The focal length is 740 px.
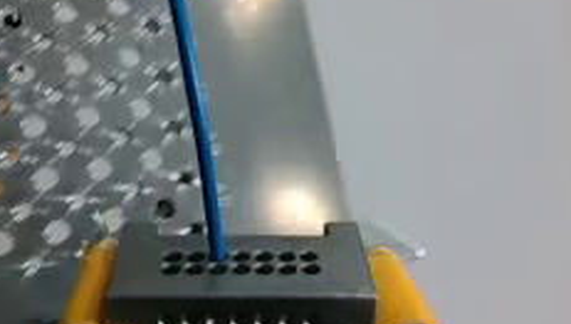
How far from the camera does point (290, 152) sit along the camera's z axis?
28.9 centimetres

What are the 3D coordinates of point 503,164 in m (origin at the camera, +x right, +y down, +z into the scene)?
(0.097, 0.001, 0.341)

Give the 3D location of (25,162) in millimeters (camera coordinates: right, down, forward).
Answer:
(-93, 0, 262)

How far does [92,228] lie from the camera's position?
267mm

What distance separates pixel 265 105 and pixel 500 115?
117mm

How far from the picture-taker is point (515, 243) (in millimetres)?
340

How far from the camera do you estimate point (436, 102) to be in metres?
0.33

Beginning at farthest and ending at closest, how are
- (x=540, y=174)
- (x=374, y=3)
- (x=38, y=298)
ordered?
(x=540, y=174) > (x=374, y=3) > (x=38, y=298)

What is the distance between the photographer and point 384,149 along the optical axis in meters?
0.32

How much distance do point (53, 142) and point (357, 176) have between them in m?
0.13

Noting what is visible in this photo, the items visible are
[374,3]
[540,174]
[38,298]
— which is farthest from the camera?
[540,174]

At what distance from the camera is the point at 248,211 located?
0.28m

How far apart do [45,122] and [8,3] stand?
0.147ft

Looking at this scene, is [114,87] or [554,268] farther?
[554,268]

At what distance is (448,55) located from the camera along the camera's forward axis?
1.100 feet

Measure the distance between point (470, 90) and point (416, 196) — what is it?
2.17 inches

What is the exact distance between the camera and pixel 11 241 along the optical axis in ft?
0.85

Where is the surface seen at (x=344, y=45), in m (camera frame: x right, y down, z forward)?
(0.025, -0.049, 0.316)

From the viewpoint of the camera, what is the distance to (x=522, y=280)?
340 millimetres

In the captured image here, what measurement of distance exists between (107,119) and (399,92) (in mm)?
129

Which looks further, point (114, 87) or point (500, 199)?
point (500, 199)

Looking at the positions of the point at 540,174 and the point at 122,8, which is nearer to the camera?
the point at 122,8
